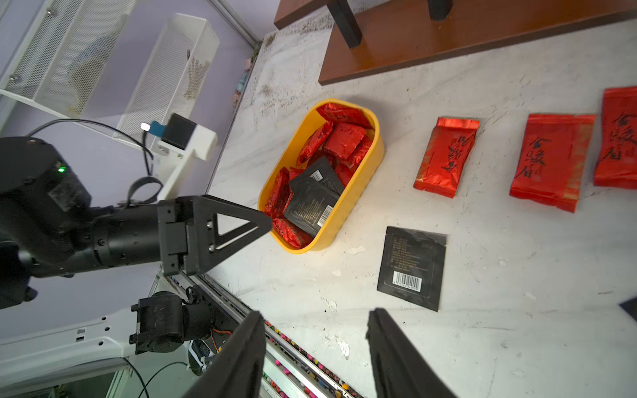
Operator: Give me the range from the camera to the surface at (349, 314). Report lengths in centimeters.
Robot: Somewhere near 33.7 cm.
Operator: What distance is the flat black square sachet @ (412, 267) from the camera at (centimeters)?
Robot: Looks like 30.4 cm.
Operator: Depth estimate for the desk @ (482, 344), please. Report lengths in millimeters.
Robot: The desk @ (482, 344) sits about 248 mm away.
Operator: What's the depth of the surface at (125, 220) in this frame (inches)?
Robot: 8.3 in or so.
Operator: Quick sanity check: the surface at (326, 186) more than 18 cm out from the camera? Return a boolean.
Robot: True
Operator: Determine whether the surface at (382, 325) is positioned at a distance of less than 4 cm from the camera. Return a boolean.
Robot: False
